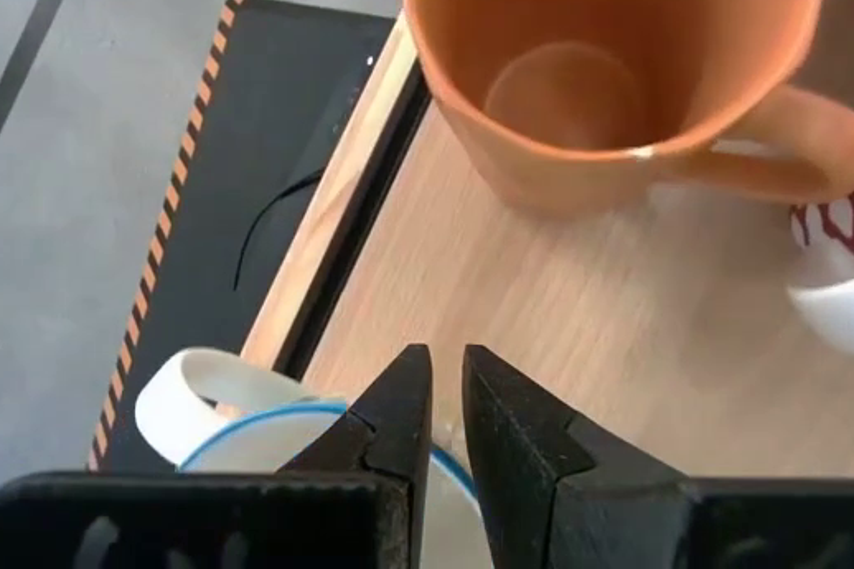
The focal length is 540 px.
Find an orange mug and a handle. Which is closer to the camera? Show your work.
Orange mug: at (599, 73), depth ≈ 20.0 cm
Handle: at (807, 126), depth ≈ 11.5 cm
Comparison: 11.5 < 20.0
Closer: handle
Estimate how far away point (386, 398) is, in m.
0.079
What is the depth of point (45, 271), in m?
1.274
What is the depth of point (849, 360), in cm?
18.2
